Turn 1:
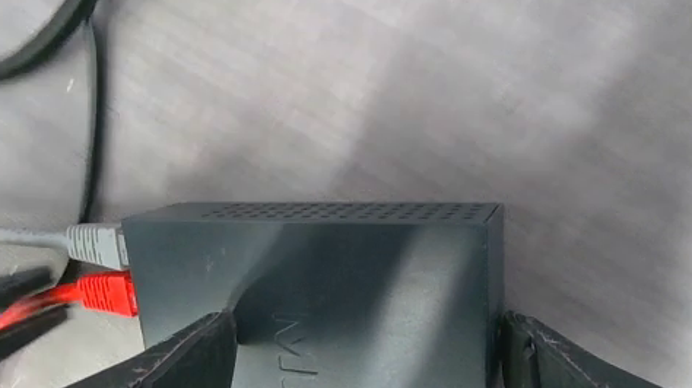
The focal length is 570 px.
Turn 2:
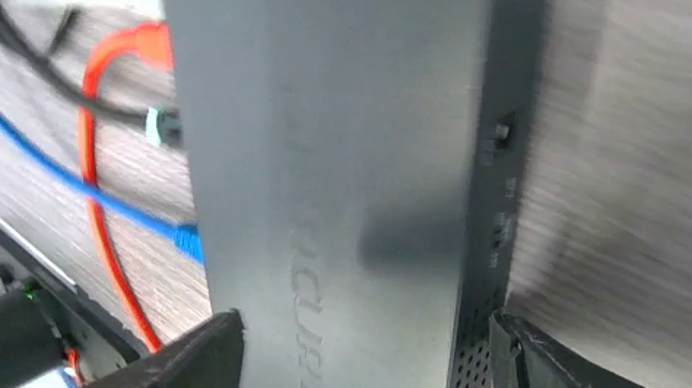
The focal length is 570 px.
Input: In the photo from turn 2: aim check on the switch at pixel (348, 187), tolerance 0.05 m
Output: Yes.
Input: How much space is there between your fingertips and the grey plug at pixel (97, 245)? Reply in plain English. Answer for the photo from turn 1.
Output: It measures 0.091 m.
